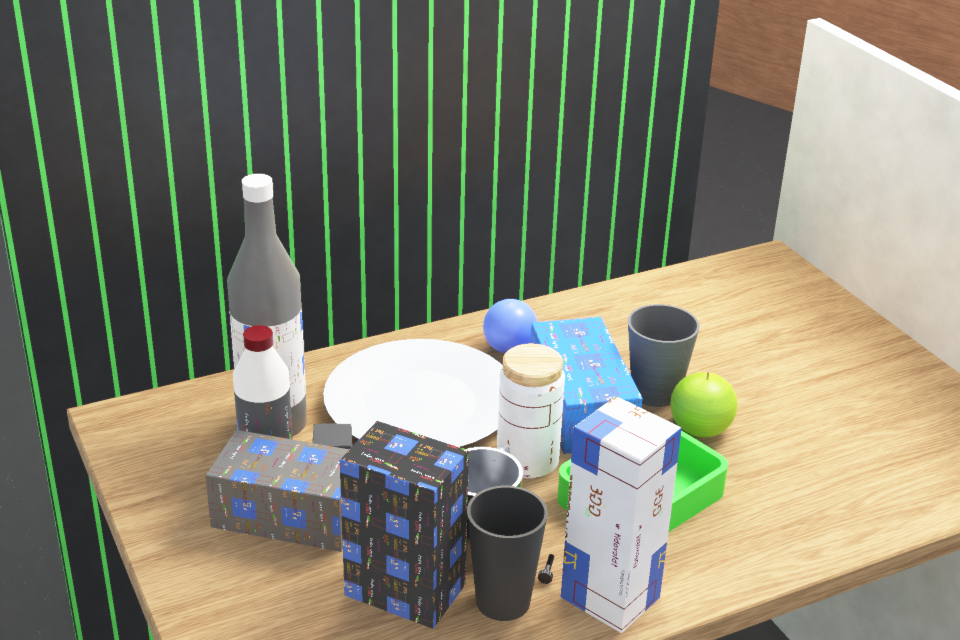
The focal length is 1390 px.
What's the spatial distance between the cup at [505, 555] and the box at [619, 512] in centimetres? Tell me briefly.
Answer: Looks like 11 centimeters.
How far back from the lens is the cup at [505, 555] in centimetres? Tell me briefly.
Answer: I'd estimate 125 centimeters.
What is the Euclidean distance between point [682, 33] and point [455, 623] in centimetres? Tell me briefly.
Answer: Around 103 centimeters, point to point.
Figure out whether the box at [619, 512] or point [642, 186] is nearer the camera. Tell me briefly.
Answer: The box at [619, 512] is closer.
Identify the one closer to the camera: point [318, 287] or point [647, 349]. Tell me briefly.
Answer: That would be point [647, 349].
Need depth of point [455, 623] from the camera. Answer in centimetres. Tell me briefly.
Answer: Approximately 130 centimeters.
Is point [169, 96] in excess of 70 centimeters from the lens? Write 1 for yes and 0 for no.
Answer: 1
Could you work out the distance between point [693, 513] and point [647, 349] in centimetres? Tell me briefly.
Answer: approx 21 centimeters
